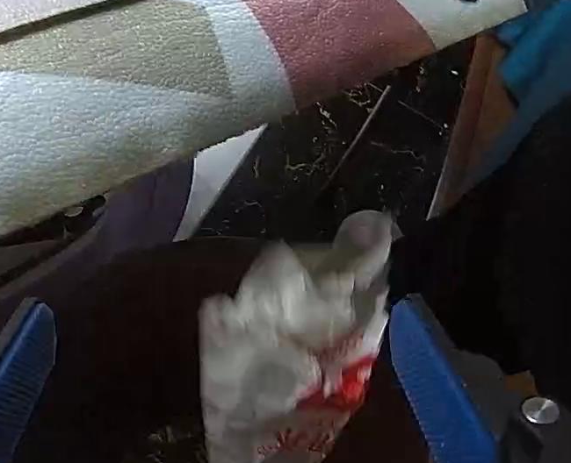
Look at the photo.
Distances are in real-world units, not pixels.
Judging from the image, how far is the spot at (27,286) from the spot at (530,441)? Tell me briefly.
The distance is about 56.3 cm.
Judging from the image, how far is the spot at (258,49) from the spot at (7,265)? Tell me briefly.
The distance is about 35.9 cm.
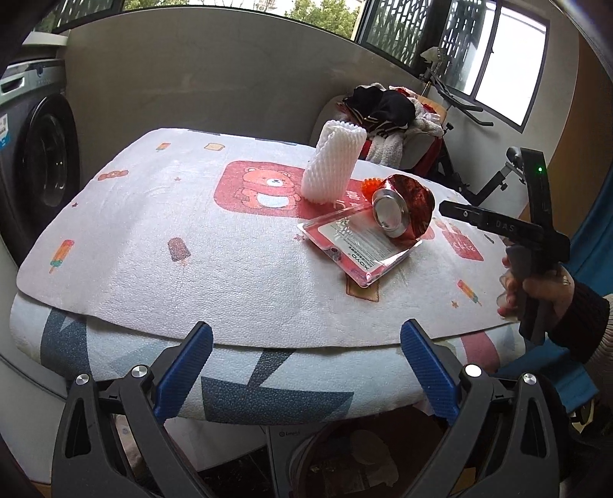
Judging from the image, how far is the spot at (214,436) from the spot at (382,90)? Tell me briefly.
The distance is about 166.4 cm.
Judging from the image, how far is the spot at (124,302) from the spot at (304,356)? Tell me briefly.
The distance is about 16.7 cm.
